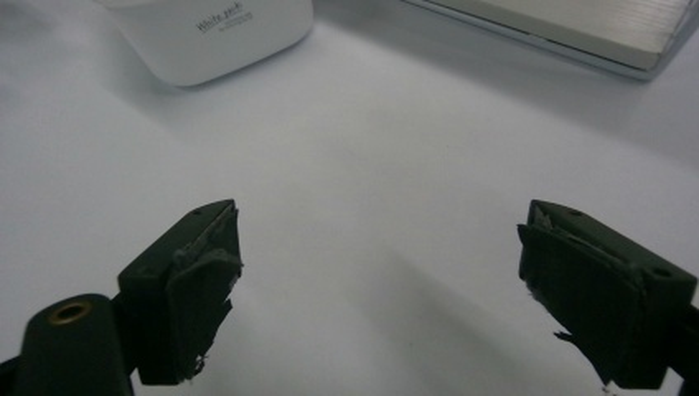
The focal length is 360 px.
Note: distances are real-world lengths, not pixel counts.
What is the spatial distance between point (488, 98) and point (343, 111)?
7.7 centimetres

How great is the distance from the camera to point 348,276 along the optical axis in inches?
5.80

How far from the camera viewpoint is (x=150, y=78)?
0.736 feet

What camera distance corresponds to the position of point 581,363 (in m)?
0.12

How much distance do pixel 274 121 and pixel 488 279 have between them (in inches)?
5.21

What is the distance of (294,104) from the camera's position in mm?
200

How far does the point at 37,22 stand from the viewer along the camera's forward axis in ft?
0.89

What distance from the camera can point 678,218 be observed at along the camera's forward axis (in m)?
0.14

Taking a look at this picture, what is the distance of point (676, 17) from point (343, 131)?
17.8 cm

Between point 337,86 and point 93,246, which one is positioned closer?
point 93,246

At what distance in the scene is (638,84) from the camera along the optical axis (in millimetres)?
181

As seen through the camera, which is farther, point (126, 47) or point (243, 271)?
point (126, 47)

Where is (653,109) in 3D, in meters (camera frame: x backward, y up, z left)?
(-0.172, 0.043, -0.148)

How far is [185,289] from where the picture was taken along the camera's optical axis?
0.07m

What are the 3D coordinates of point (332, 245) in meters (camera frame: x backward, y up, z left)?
(-0.155, -0.020, 0.007)

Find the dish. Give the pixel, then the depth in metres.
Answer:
(215, 33), 0.189 metres

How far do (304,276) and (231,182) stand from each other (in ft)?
0.21

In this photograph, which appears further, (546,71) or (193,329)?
(546,71)
